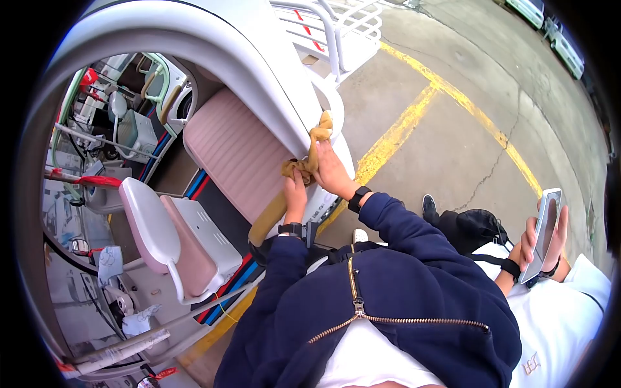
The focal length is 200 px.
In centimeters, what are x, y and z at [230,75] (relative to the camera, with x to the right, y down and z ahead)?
(-9.5, -14.5, 16.7)

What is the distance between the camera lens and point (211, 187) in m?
1.371

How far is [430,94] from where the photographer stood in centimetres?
130.1

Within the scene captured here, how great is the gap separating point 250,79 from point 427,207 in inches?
53.02

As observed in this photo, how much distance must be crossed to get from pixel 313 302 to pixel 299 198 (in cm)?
30.9

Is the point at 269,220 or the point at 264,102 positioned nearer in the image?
the point at 264,102

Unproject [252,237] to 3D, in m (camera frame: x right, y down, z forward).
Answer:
(-0.208, 0.095, 0.615)

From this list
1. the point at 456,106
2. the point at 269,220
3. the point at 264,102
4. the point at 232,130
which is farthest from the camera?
the point at 456,106

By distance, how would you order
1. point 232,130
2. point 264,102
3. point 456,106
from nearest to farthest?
point 264,102 → point 232,130 → point 456,106

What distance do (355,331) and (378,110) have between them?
1589 mm

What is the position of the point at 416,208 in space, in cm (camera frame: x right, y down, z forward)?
(72.5, 0.1, 133.0)

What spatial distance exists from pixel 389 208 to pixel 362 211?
0.065m

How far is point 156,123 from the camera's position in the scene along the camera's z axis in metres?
1.506

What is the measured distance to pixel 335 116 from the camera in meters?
0.497

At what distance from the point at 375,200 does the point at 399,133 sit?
1.174 meters

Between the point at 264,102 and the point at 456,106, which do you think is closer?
the point at 264,102

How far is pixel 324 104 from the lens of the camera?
0.521 meters

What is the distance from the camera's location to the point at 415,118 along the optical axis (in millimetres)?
1318

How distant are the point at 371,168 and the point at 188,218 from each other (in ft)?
4.238

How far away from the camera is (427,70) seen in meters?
1.321

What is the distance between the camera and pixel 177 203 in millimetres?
1165

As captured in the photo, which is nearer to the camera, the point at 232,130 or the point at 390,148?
the point at 232,130

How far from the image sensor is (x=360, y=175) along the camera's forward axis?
139.0cm
